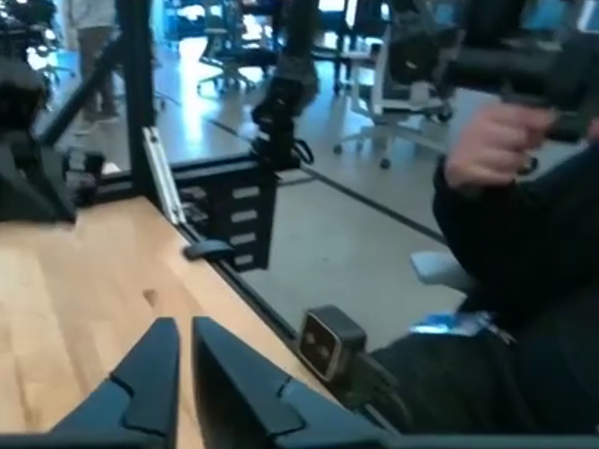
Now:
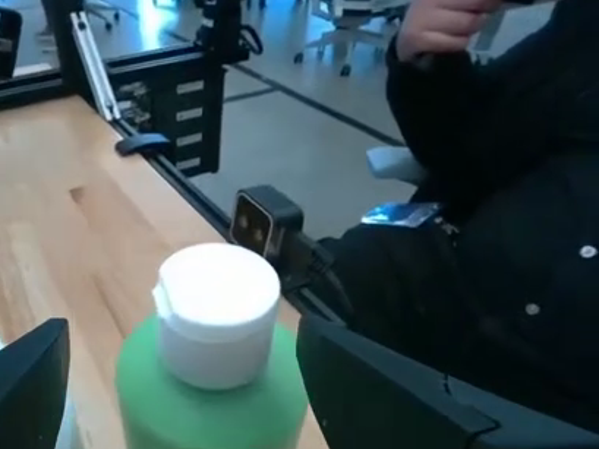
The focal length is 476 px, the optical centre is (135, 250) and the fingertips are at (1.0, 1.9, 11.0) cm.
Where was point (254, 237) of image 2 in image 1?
[319, 353]
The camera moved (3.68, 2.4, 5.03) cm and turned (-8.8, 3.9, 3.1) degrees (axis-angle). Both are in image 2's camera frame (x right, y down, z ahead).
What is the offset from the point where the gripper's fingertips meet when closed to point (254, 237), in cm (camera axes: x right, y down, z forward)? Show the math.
In image 1: (319, 353)
Lens distortion: small
Without the rotation = (319, 353) rotated by (8.8, -3.9, -3.1) degrees = (283, 268)
Disparity in y = 268 - 237 = 31 px
Pixels from centre = 268 - 250 = 18 px
Depth = (focal length * move down - pixels from centre * move ahead) / disparity = (476 * 2.4 - 18 * 5.03) / 31 = (1142.4 - 90.54) / 31 = 1051.86 / 31 = 33.9 cm
Right of the camera = (x - centre x) * depth / focal length = (254 - 135) * 33.9 / 476 = 8.5 cm
Down from the camera = (y - centre y) * depth / focal length = (237 - 250) * 33.9 / 476 = -0.9 cm
From the fingertips = (right, down, depth) - fingertips = (8.5, -0.9, 33.9) - (1.0, 1.9, 11.0) = (7.5, -2.8, 22.9) cm
If I closed now, would that point be between the fingertips? no
